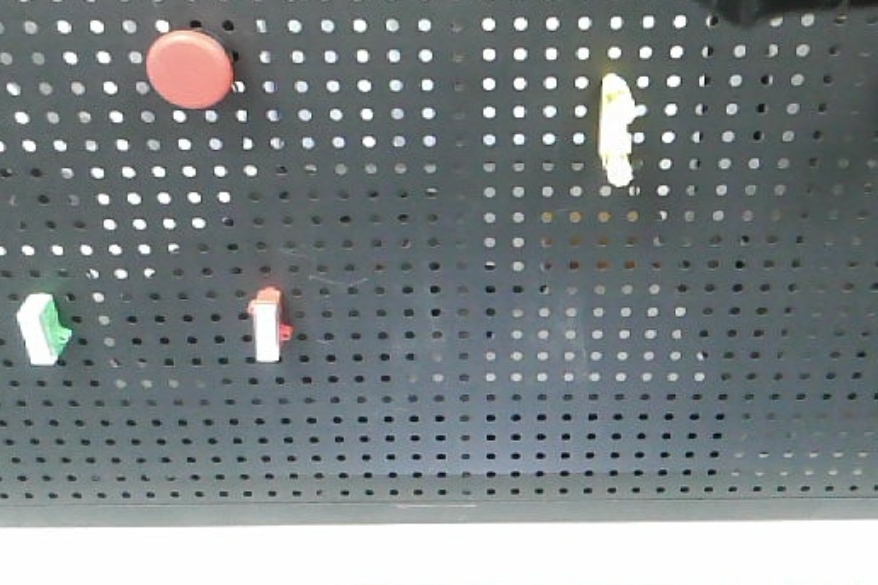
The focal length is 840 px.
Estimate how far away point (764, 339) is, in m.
0.497
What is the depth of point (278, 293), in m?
0.477
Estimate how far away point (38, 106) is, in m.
0.426
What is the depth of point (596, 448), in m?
0.533
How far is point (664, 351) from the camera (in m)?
0.499
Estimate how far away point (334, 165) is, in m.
0.444
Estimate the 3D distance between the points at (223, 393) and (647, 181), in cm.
28.7
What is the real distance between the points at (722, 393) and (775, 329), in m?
0.055
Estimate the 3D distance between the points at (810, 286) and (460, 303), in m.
0.203
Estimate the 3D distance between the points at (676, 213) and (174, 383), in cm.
31.6
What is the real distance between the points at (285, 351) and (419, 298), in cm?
8.2
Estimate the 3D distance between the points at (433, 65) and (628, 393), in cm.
23.9
